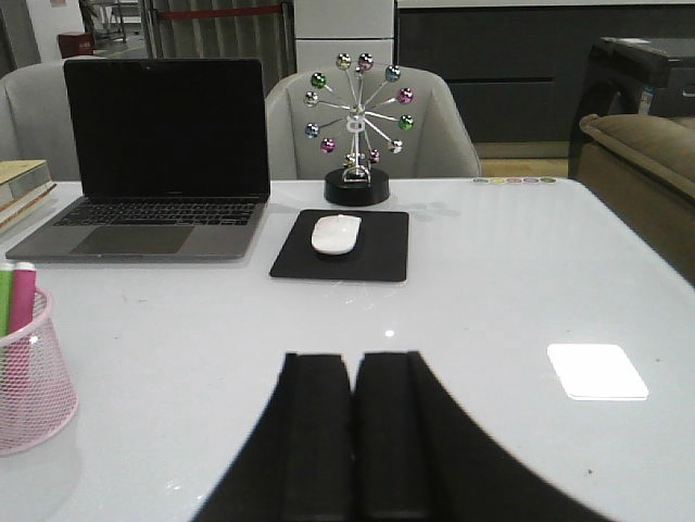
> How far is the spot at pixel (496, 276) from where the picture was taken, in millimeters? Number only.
627
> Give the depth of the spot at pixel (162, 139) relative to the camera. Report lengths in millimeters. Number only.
833
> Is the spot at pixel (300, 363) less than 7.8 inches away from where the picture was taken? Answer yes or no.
Yes
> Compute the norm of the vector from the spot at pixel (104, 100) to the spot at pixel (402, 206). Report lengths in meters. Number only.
0.481
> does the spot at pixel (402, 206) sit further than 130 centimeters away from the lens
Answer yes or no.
No
